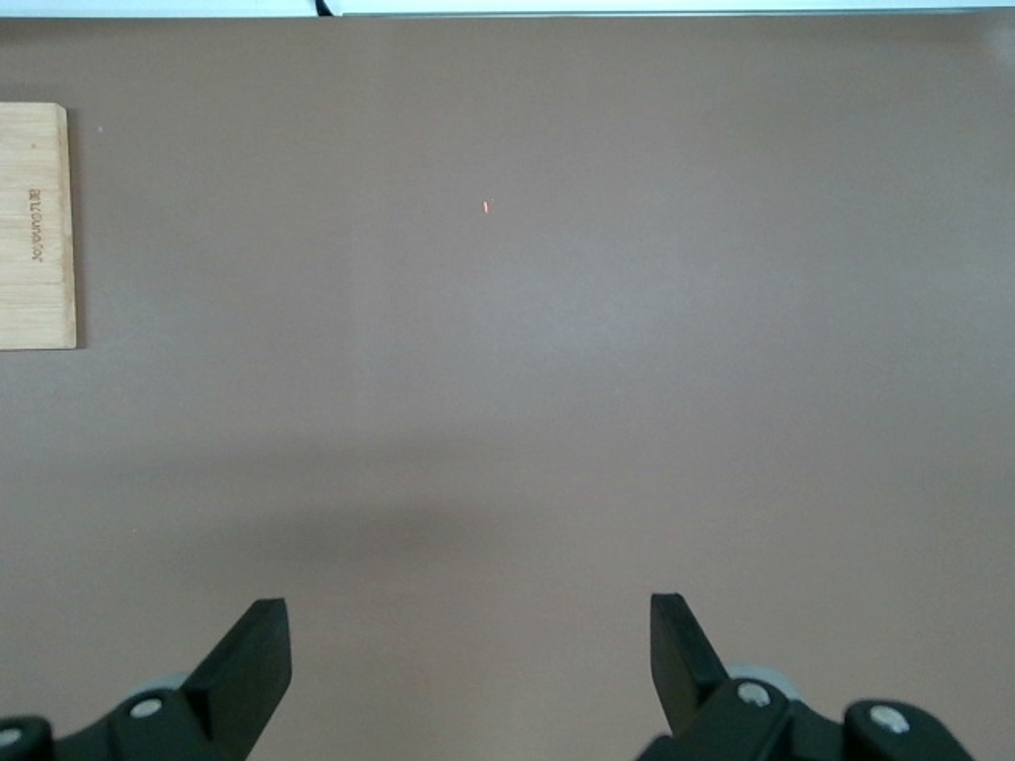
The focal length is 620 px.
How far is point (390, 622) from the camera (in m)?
0.634
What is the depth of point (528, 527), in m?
0.636
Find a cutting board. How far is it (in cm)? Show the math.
Position in the image: (40, 222)
Edge pixels: (38, 103), (38, 347)
Span in the image = 347 - 103 = 244 px
True span ≈ 23.6 cm
Distance from the camera = focal length · true span / span in the image = 620 · 23.6 / 244 = 60.0 cm
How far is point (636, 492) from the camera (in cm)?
63.9
